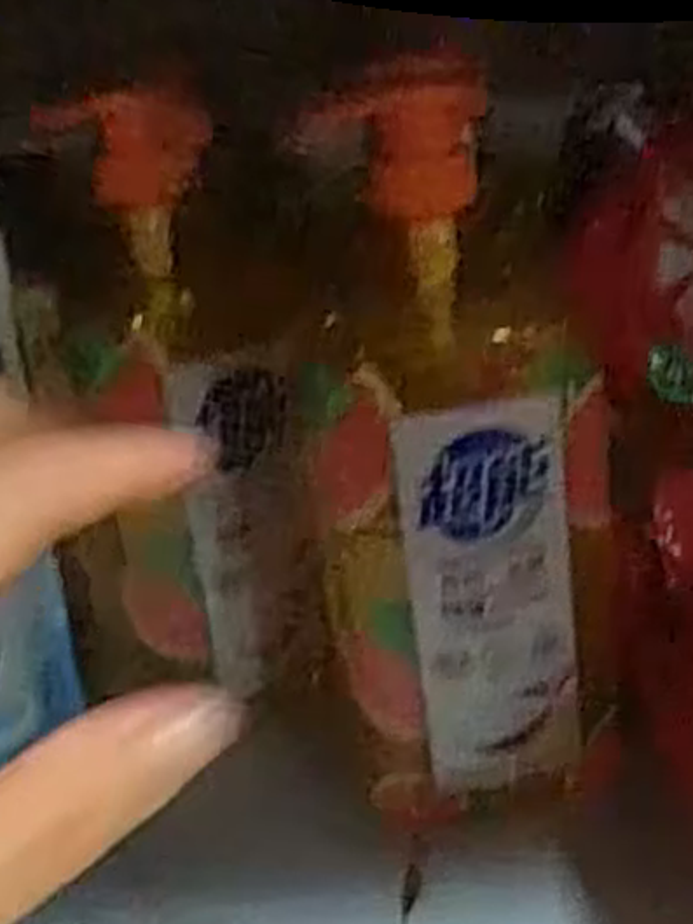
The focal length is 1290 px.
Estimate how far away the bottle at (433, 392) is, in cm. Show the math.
Opposite edges: (433, 52), (482, 808)
Actual size ≈ 27.6 cm
Size in the image = √((482 - 433)² + (808 - 52)²) = 758 px
Depth = focal length · actual size / size in the image = 1290 · 27.6 / 758 = 47.0 cm
